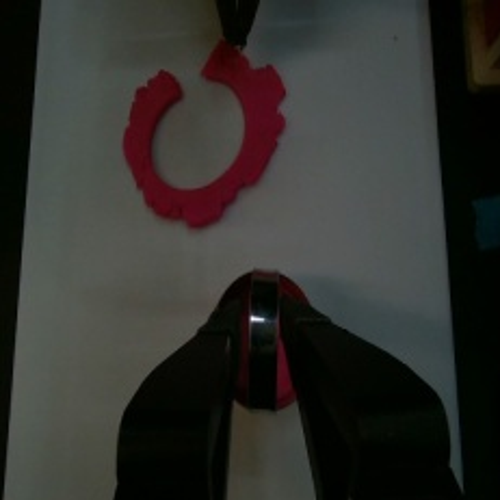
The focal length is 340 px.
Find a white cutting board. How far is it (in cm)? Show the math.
Location: (347, 204)
Edge pixels: (22, 271), (446, 271)
Apparent size = 446 - 22 = 424 px
Actual size ~ 26.5 cm
Depth = focal length * actual size / apparent size = 340 * 26.5 / 424 = 21.2 cm
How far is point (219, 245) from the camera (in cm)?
21.1
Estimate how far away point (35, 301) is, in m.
0.215
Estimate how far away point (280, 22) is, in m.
0.228
